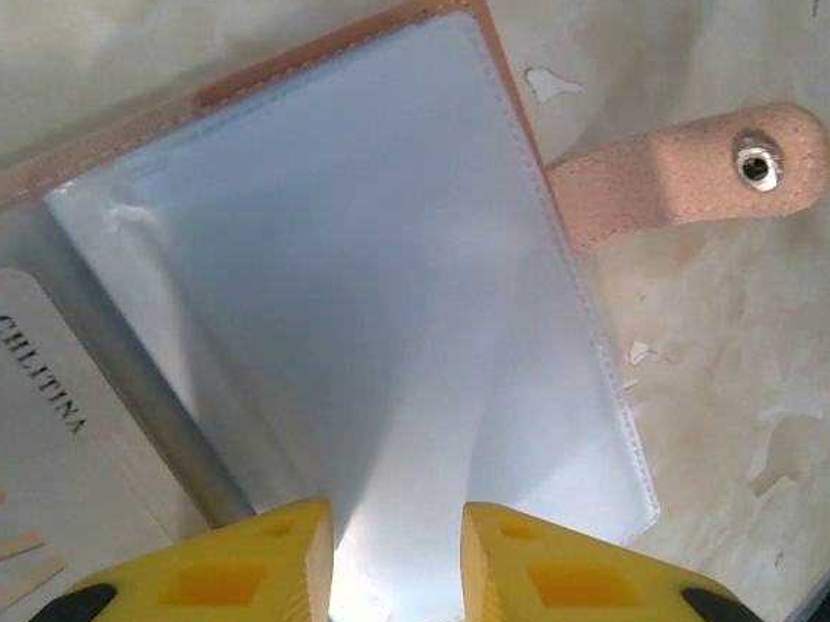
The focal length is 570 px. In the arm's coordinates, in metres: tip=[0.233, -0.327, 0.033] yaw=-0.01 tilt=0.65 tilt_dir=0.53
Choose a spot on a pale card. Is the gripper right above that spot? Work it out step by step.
Pale card: pixel (25, 447)
Spot straight below the gripper: (371, 509)
Offset right in the image ≈ -0.051 m
Offset up in the image ≈ 0.019 m
Image right, in the arm's axes = (cos(yaw), sin(yaw)) = (cos(-0.01), sin(-0.01)) = (1.000, -0.010)
Image up, in the arm's axes = (-sin(yaw), cos(yaw)) = (0.010, 1.000)
Move = offset right × image right + offset up × image up = -0.051 × (1.000, -0.010) + 0.019 × (0.010, 1.000) = (-0.051, 0.020) m
Target = tip + move = (0.233, -0.327) + (-0.051, 0.020) = (0.182, -0.307) m
Distance to move = √((-0.051)² + 0.020²) = 0.055 m
Lined up (within 0.02 m)? 0.055 ≥ 0.02, so no
